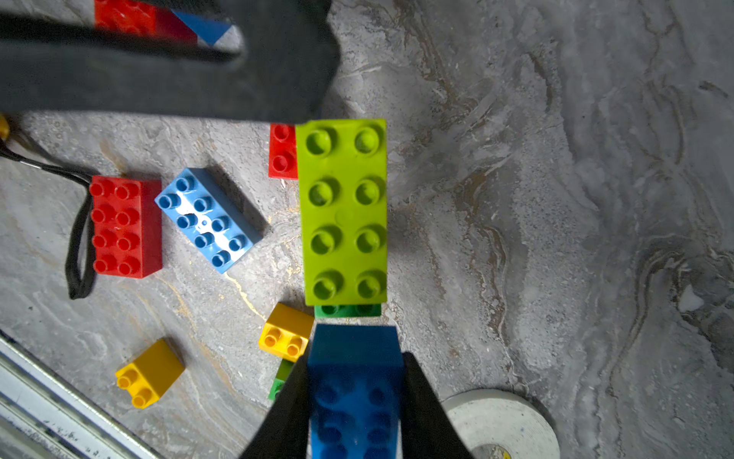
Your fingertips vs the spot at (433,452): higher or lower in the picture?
Higher
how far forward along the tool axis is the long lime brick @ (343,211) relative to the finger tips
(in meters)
About 0.023m
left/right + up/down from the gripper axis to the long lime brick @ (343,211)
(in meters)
Left by 0.005m, up by 0.050m
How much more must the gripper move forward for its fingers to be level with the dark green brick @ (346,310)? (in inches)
About 0.8in
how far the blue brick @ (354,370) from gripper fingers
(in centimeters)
About 1.5cm
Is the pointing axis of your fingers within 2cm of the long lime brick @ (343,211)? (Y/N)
N
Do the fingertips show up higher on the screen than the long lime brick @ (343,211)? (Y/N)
N
